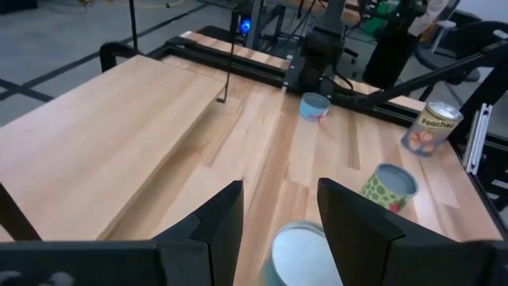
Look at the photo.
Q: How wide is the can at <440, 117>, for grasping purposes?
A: 6.5 cm
